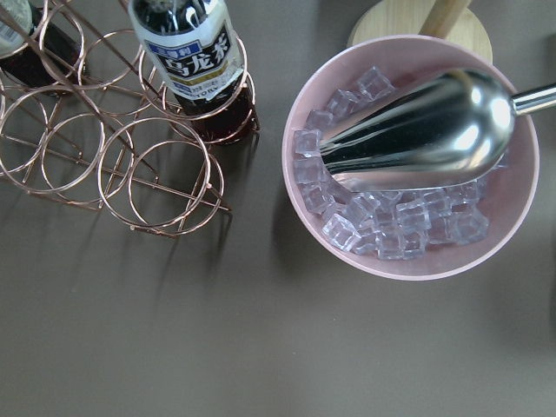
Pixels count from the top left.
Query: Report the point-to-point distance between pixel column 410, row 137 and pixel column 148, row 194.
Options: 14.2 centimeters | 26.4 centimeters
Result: 26.4 centimeters
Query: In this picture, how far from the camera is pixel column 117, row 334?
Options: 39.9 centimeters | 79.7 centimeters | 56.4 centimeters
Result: 39.9 centimeters
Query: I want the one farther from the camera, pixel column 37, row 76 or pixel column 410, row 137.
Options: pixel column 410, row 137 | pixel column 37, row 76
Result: pixel column 37, row 76
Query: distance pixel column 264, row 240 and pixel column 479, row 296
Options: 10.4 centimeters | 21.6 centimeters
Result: 21.6 centimeters
